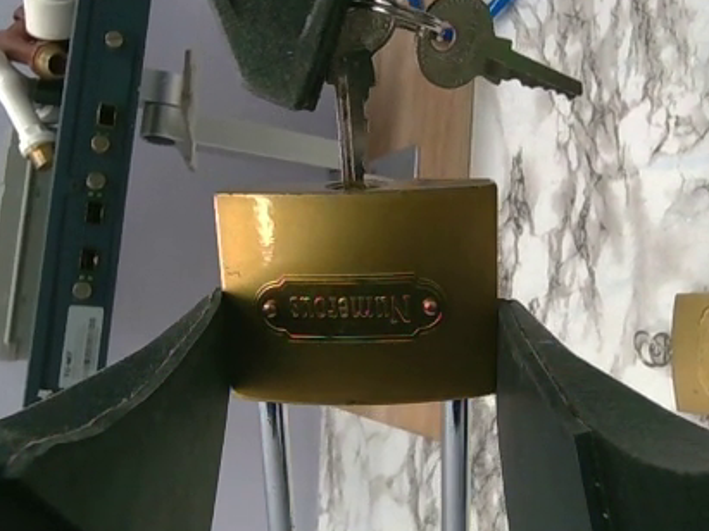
how far away is the spot at pixel (x=604, y=283) from the camera in this shot
[m] Reply in plain English.
Along the camera's viewing axis, the spot at pixel (x=604, y=283) is 0.446 metres out.
Range to the spot at pixel (x=319, y=145)? [m] Reply in plain English.
The range from the camera to the spot at pixel (x=319, y=145) is 0.643 metres.
Tell me which of the spot at pixel (x=64, y=168) and the spot at pixel (x=578, y=524) is more distant from the lens. Reply in plain English.
Depth comparison of the spot at pixel (x=64, y=168) and the spot at pixel (x=578, y=524): the farther is the spot at pixel (x=64, y=168).
depth from camera for the spot at pixel (x=161, y=138)
[m] Reply in plain English.
The depth at the spot at pixel (x=161, y=138) is 0.595 metres.
How far do you reckon the spot at pixel (x=161, y=138) is from the spot at pixel (x=319, y=145)? [m] Reply in plain English.
The 3D distance between the spot at pixel (x=161, y=138) and the spot at pixel (x=319, y=145) comes to 0.144 metres.
Is the spot at pixel (x=359, y=302) further away from the camera than the spot at pixel (x=57, y=457)?
yes
Estimate the real-world distance between the spot at pixel (x=57, y=457) and the spot at pixel (x=64, y=168). [m] Reply in plain English.
The actual distance between the spot at pixel (x=57, y=457) and the spot at pixel (x=64, y=168) is close to 0.395 metres.
